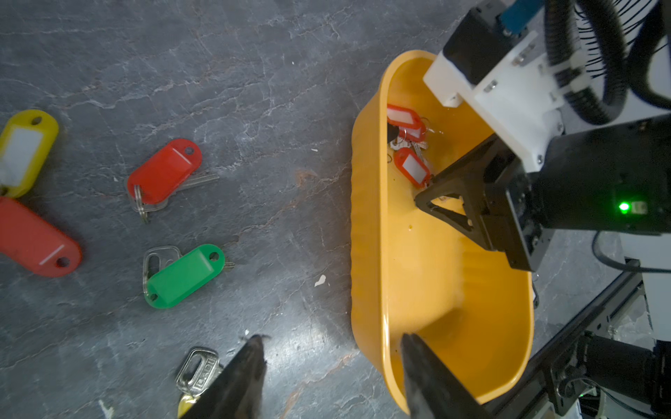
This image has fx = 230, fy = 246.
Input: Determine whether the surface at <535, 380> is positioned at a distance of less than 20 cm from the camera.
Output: No
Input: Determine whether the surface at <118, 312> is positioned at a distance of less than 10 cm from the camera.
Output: No
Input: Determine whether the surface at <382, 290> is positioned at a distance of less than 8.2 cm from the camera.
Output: No
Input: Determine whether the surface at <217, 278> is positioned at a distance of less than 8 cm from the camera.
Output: No
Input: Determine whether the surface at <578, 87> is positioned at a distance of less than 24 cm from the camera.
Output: Yes
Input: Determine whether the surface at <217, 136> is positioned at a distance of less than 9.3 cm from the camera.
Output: No
